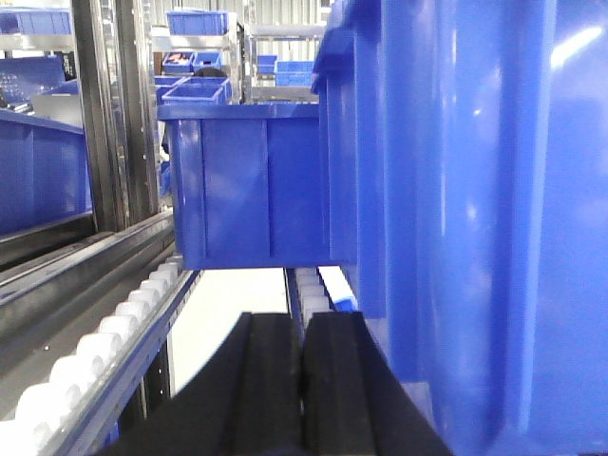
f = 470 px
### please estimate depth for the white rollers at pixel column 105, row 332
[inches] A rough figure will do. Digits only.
15

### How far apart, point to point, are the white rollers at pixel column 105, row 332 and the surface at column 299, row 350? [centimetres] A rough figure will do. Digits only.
33

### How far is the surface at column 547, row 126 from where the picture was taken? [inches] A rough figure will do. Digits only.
5

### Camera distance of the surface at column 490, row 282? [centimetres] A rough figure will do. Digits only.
16

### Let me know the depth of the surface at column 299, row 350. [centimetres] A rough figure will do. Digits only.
10

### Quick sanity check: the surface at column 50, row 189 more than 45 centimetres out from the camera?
Yes.

